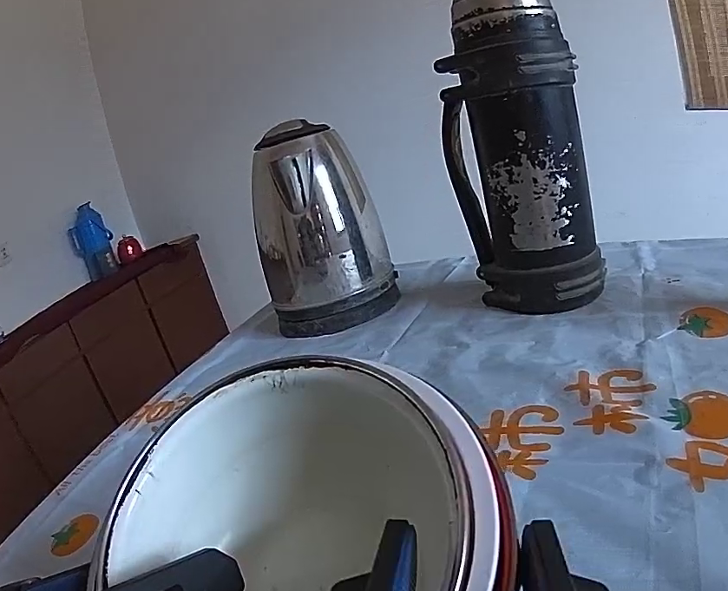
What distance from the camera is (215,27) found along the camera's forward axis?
2041 mm

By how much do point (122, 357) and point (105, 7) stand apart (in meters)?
1.816

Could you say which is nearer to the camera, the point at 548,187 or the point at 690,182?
the point at 548,187

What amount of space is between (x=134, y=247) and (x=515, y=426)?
240.4 cm

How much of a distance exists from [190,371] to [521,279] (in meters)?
0.411

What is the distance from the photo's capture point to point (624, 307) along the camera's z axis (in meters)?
0.474

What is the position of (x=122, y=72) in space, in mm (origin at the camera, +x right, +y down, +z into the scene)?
(-1258, -1174, 2368)

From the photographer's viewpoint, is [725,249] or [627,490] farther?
[725,249]

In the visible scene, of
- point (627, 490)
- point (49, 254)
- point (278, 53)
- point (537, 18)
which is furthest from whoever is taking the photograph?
point (49, 254)

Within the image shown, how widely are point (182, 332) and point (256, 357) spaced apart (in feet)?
6.389

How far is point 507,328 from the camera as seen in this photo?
0.494 meters

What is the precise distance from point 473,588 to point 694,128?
5.782 feet

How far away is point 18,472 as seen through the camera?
5.249 feet

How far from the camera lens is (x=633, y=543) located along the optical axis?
21.8 centimetres

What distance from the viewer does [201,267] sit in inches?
100.60

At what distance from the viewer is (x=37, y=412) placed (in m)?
1.721

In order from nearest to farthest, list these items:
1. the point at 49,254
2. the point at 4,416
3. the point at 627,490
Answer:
1. the point at 627,490
2. the point at 4,416
3. the point at 49,254

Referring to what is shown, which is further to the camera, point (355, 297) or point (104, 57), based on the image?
point (104, 57)

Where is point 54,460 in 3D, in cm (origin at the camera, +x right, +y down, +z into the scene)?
(-122.9, 55.4, 174.7)

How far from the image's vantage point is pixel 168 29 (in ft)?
7.065

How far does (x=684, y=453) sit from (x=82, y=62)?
308.0cm

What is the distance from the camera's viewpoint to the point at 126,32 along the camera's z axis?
226.6 cm

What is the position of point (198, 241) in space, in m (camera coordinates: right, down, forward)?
(-0.819, -0.285, 2.545)
